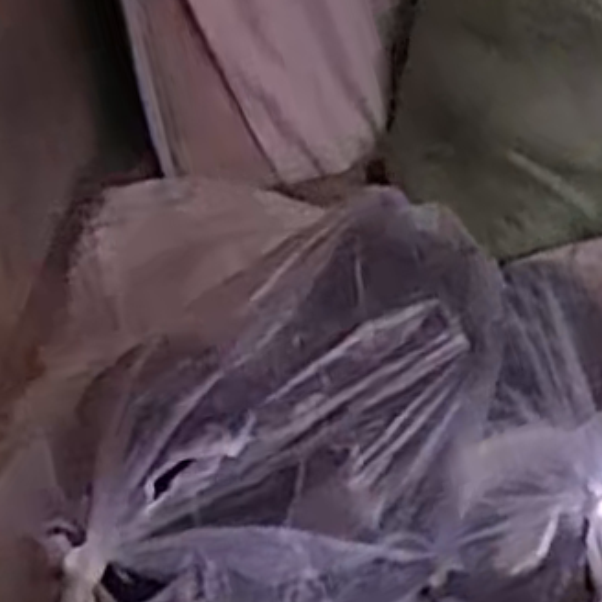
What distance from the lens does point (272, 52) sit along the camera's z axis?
4.522ft

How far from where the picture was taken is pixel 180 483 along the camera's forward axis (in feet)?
3.026

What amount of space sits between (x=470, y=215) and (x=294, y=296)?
487 millimetres

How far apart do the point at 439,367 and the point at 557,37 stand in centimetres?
59.5

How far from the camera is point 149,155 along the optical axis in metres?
1.559

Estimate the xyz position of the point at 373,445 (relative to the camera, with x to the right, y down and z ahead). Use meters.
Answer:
(0.054, 0.105, 0.912)

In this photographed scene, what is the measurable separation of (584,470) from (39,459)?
445mm

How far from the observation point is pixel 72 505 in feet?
3.219

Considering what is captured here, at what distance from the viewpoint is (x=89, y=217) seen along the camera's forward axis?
163.6cm

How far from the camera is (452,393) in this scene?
92.8cm

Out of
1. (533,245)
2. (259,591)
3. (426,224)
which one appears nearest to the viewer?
(259,591)

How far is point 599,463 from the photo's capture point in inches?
38.73

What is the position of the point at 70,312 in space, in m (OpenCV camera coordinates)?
(-0.257, 0.011, 1.406)

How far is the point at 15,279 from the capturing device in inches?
69.43

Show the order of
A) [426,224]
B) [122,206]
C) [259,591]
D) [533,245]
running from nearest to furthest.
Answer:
[259,591] < [426,224] < [533,245] < [122,206]

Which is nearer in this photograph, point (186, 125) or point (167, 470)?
point (167, 470)

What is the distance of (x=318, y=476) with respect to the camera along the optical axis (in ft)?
2.994

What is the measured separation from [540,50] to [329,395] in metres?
0.615

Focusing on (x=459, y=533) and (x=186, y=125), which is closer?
(x=459, y=533)

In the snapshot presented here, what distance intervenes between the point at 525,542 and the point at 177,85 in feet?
2.375

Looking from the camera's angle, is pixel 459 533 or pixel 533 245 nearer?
pixel 459 533

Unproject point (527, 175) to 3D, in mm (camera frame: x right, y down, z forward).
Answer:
(259, -143, 1373)

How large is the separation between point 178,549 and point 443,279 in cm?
27.3
